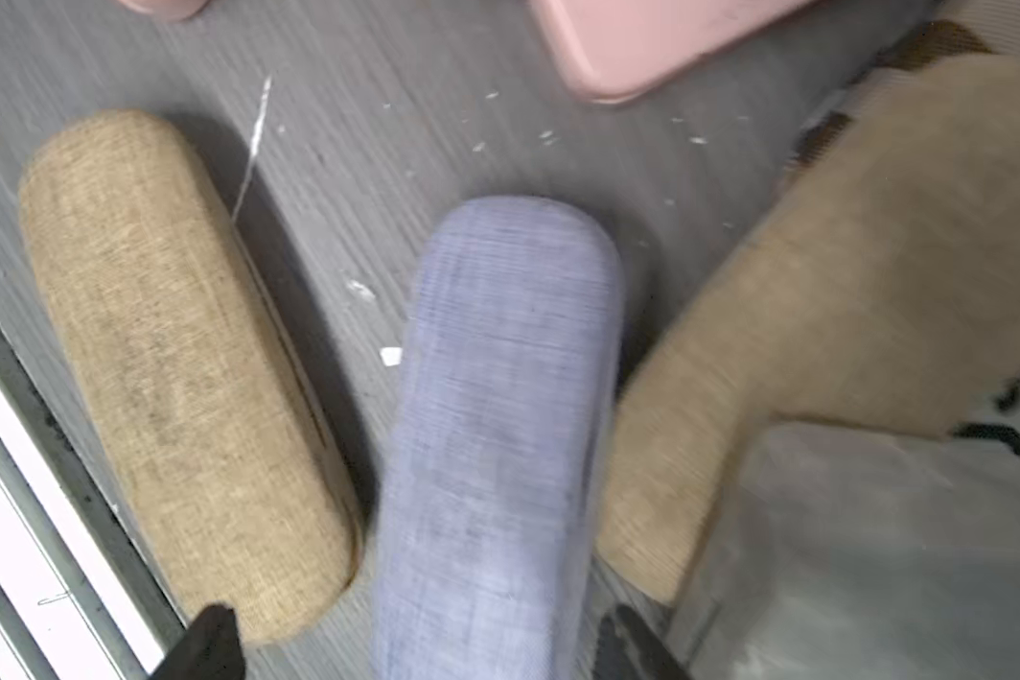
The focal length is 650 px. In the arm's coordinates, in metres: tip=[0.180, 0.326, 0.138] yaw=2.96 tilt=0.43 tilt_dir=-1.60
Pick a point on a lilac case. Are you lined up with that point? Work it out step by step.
Lilac case: pixel (499, 463)
Spot straight below the gripper: (463, 448)
Gap right in the picture ~ 0.011 m
Gap up in the picture ~ -0.003 m
Picture right, in the arm's axes = (cos(yaw), sin(yaw)) = (cos(2.96), sin(2.96)) = (-0.984, 0.181)
Picture up, in the arm's axes = (-sin(yaw), cos(yaw)) = (-0.181, -0.984)
Move = gap right * picture right + gap up * picture up = 0.011 * (-0.984, 0.181) + (-0.003) * (-0.181, -0.984) = (-0.010, 0.005) m
New position = tip + move = (0.180, 0.326) + (-0.010, 0.005) = (0.170, 0.331) m
Distance to move = sqrt((-0.010)**2 + 0.005**2) = 0.011 m
Lined up (within 0.02 m)? 0.011 < 0.02, so yes
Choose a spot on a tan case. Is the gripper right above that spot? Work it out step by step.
Tan case: pixel (179, 364)
Spot straight below the gripper: (463, 448)
Gap right in the picture ~ -0.083 m
Gap up in the picture ~ 0.019 m
Picture right, in the arm's axes = (cos(yaw), sin(yaw)) = (cos(2.96), sin(2.96)) = (-0.984, 0.181)
Picture up, in the arm's axes = (-sin(yaw), cos(yaw)) = (-0.181, -0.984)
Move = gap right * picture right + gap up * picture up = -0.083 * (-0.984, 0.181) + 0.019 * (-0.181, -0.984) = (0.078, -0.034) m
New position = tip + move = (0.180, 0.326) + (0.078, -0.034) = (0.258, 0.292) m
Distance to move = sqrt(0.078**2 + (-0.034)**2) = 0.085 m
Lined up (within 0.02 m)? 0.085 >= 0.02, so no
